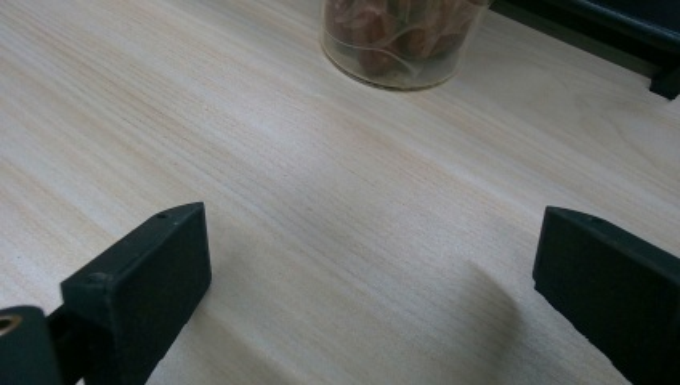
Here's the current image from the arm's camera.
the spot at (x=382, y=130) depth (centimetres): 13.0
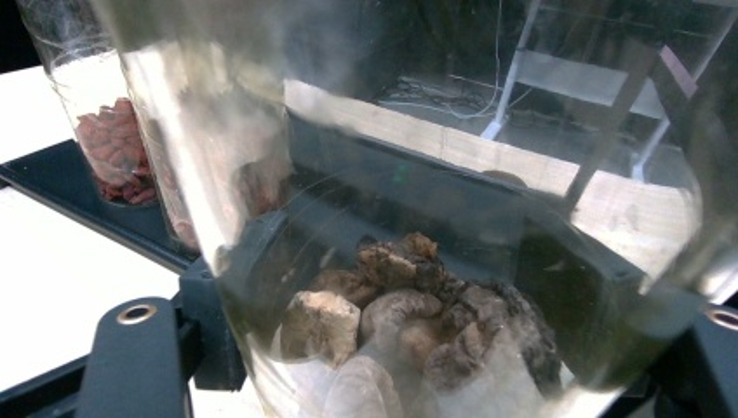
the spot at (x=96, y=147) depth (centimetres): 22.4
